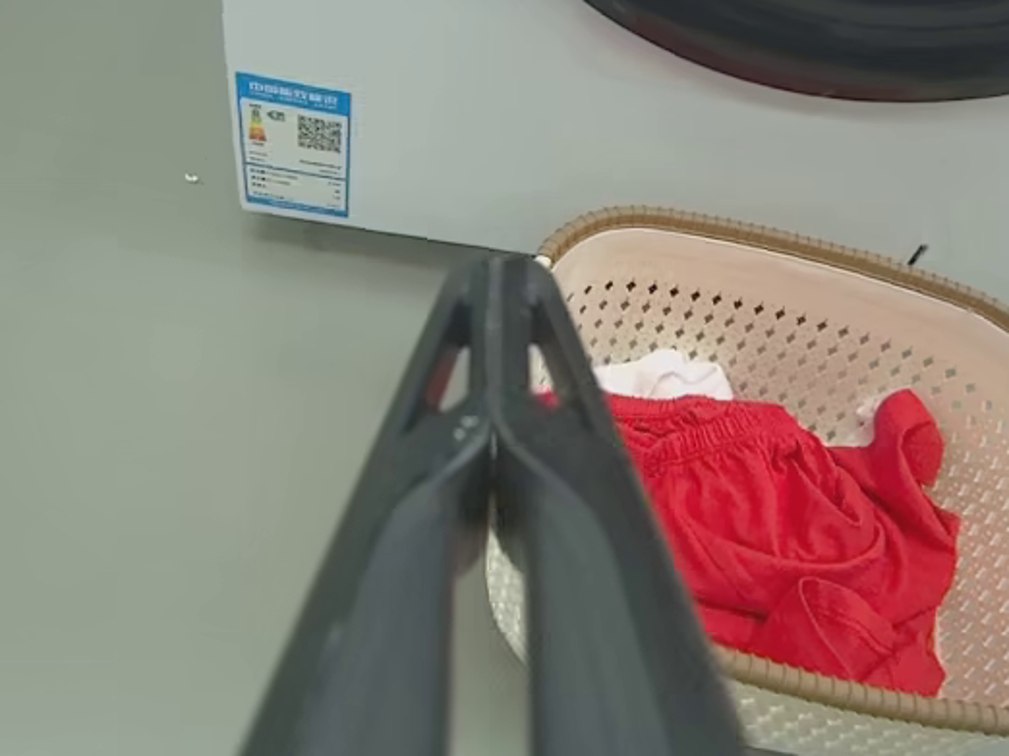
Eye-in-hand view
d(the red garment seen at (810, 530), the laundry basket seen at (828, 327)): 11.9 centimeters
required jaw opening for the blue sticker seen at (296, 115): 6.9 centimeters
